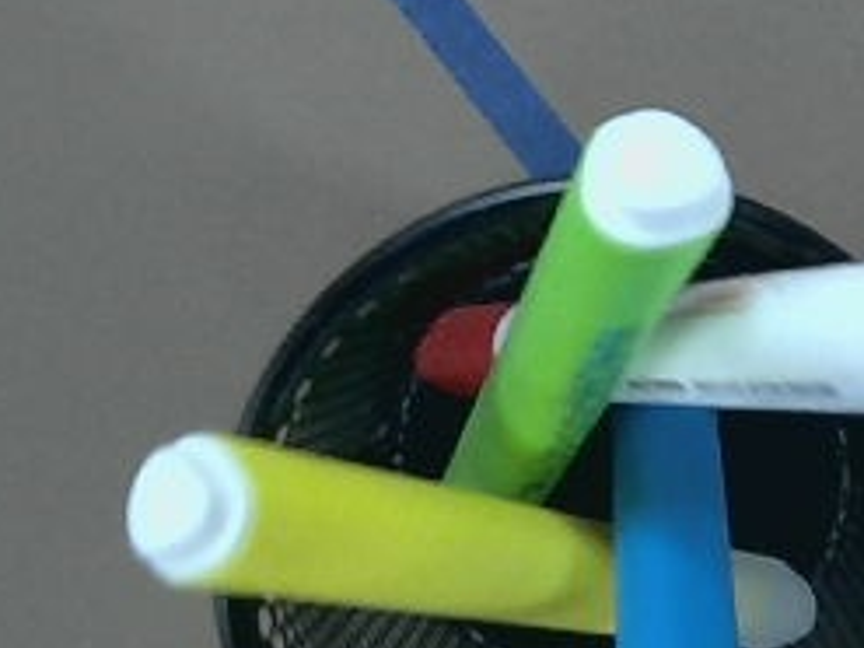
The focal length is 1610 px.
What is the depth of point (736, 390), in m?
0.165
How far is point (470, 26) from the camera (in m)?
0.278
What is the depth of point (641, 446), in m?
0.202
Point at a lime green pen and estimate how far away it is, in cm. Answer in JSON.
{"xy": [641, 215], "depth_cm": 14.9}
